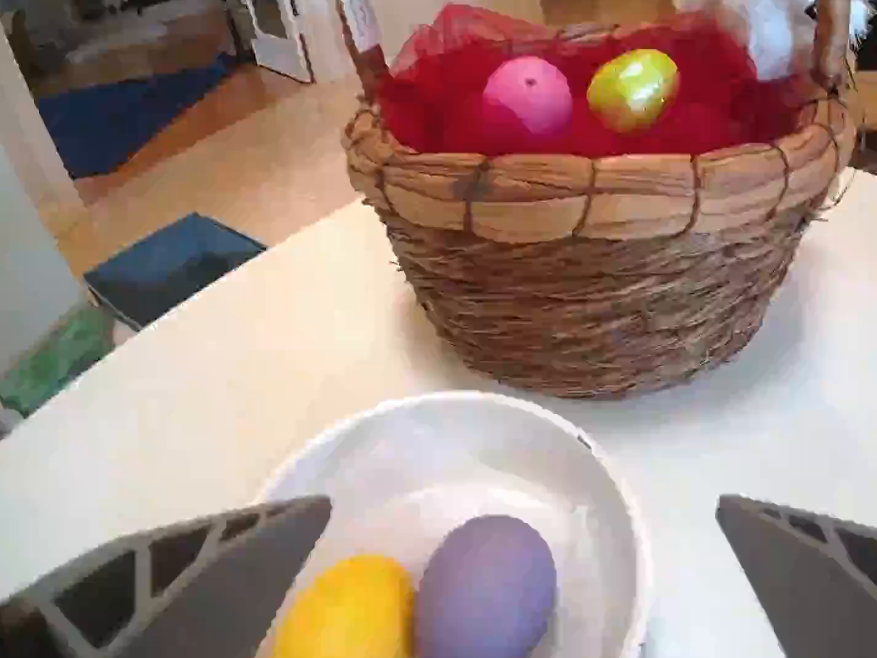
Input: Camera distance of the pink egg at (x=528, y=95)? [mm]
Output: About 245 mm.
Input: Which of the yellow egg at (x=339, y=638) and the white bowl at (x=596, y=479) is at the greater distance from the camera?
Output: I'd go with the white bowl.
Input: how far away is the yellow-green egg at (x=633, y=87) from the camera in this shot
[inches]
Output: About 10.1 in.
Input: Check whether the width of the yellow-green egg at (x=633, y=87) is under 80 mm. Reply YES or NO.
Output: YES
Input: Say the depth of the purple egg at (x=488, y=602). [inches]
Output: Depth: 6.6 in.
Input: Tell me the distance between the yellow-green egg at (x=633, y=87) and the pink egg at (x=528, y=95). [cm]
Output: I'd say 4.9 cm.
